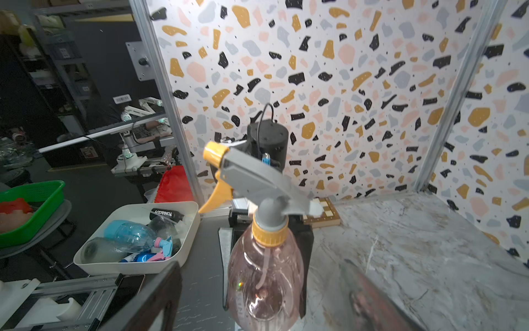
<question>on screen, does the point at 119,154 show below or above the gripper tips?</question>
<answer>above</answer>
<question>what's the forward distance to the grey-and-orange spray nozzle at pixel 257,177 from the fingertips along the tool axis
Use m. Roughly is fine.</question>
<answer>roughly 0.04m</answer>
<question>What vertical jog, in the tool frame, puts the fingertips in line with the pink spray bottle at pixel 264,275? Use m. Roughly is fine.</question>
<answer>down 0.06m</answer>
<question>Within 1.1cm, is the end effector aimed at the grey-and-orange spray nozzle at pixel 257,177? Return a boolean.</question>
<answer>false</answer>
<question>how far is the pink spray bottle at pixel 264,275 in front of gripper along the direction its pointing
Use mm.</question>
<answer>roughly 36mm</answer>
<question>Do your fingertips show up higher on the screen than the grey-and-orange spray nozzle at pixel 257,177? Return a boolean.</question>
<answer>false</answer>
